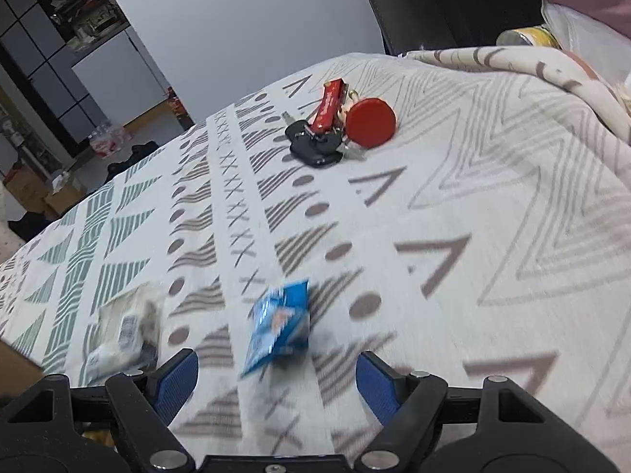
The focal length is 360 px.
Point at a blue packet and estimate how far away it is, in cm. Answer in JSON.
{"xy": [279, 316], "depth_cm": 18.0}
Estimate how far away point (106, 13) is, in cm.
207.3
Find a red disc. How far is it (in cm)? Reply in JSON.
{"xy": [371, 119], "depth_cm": 26.9}
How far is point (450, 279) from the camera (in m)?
0.17
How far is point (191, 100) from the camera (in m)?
1.33
